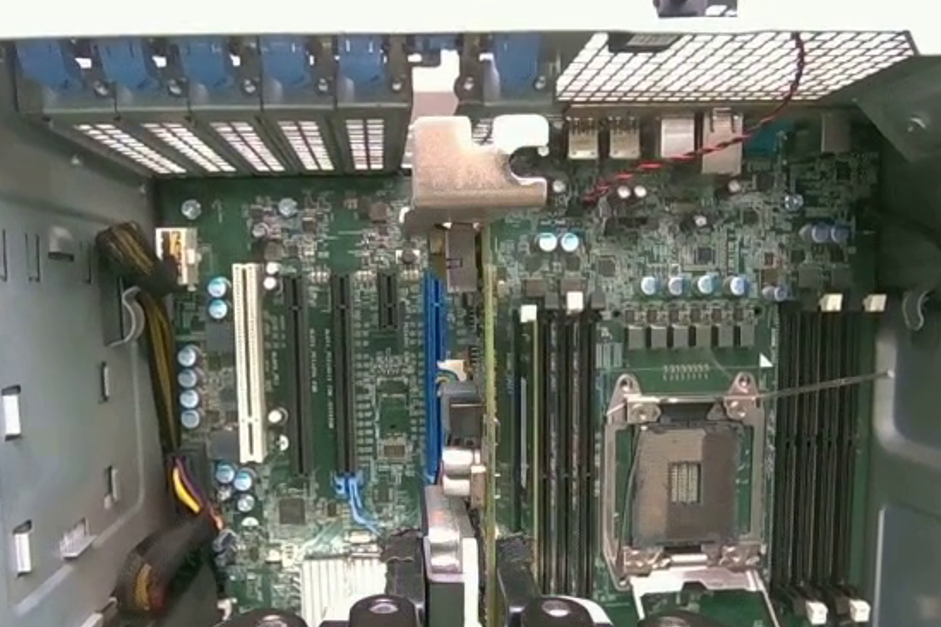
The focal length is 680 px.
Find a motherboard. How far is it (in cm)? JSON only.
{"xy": [655, 307], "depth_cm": 30.6}
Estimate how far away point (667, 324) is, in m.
0.307
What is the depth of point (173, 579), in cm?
26.3
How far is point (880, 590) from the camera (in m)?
0.315
